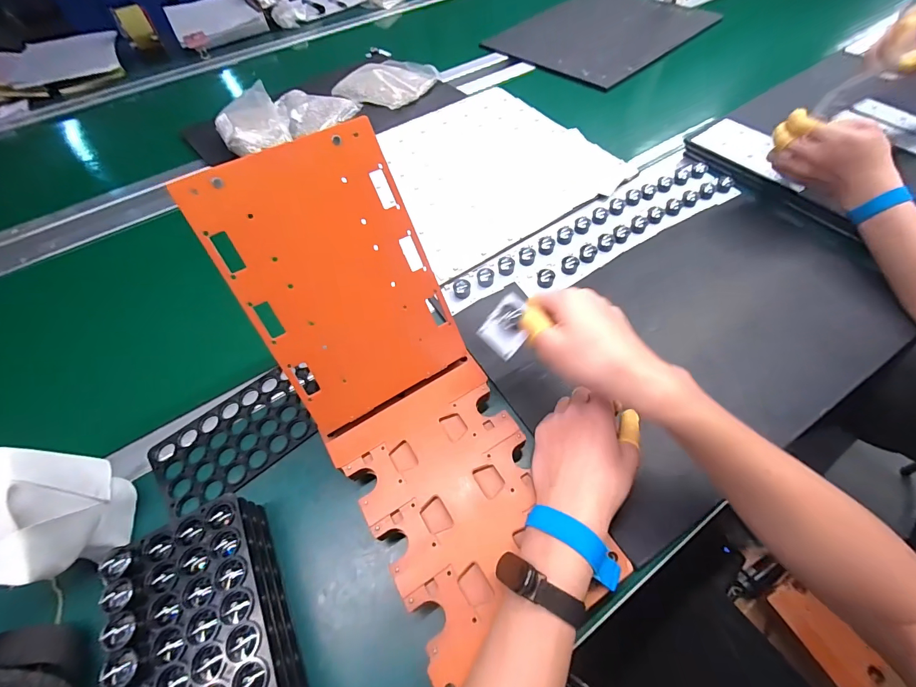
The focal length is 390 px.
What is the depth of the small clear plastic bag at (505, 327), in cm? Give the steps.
Opposite edges: (524, 300), (487, 346)
Physical size ≈ 5.5 cm
Size in pixels = √((524 − 487)² + (346 − 300)²) = 59 px
Distance from the camera = focal length × physical size / size in pixels = 390 × 5.5 / 59 = 36.4 cm
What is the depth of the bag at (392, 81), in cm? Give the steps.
Opposite edges: (331, 93), (438, 73)
Physical size ≈ 22.8 cm
Size in pixels = √((438 − 331)² + (93 − 73)²) = 109 px
Distance from the camera = focal length × physical size / size in pixels = 390 × 22.8 / 109 = 81.6 cm
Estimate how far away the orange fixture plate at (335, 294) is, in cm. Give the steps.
Opposite edges: (259, 151), (386, 404)
Physical size ≈ 25.0 cm
Size in pixels = √((386 − 259)² + (404 − 151)²) = 283 px
Distance from the camera = focal length × physical size / size in pixels = 390 × 25.0 / 283 = 34.5 cm
